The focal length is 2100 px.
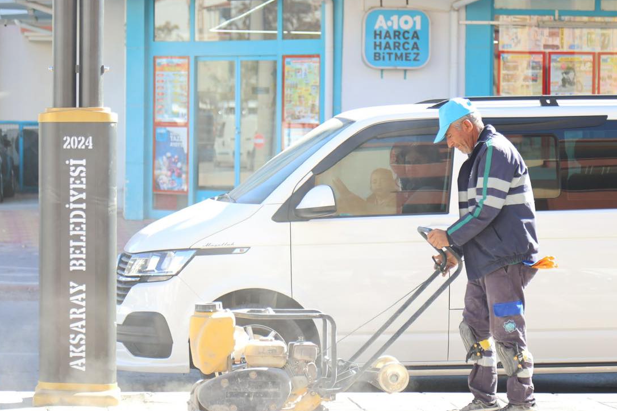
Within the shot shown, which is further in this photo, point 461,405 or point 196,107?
point 196,107

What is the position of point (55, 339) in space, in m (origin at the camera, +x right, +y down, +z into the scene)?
(-1.30, 0.69, 10.79)

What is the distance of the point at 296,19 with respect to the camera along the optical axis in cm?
3230

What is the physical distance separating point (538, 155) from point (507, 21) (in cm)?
1876

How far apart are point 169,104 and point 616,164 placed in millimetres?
20875

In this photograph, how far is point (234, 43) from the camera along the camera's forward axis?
108 feet

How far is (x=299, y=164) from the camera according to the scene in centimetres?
1307

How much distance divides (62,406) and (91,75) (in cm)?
171

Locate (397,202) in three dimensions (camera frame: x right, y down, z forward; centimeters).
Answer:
(55, -2, 1297)

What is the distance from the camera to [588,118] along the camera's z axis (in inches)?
524

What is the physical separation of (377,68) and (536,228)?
18.7m

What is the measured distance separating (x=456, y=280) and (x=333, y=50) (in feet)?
61.6

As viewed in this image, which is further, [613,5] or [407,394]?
[613,5]

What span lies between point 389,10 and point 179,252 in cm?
1868

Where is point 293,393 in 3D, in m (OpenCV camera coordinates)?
(-0.07, 0.93, 10.32)

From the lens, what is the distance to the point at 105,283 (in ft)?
35.4

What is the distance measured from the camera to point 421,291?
36.5 ft

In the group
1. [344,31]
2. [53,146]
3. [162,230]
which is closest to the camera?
[53,146]

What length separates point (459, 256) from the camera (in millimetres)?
10530

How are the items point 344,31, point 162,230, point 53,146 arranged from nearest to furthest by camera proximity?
point 53,146, point 162,230, point 344,31

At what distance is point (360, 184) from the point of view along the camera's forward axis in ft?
42.5

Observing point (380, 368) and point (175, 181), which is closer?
point (380, 368)

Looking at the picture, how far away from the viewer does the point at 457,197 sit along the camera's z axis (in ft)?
43.0
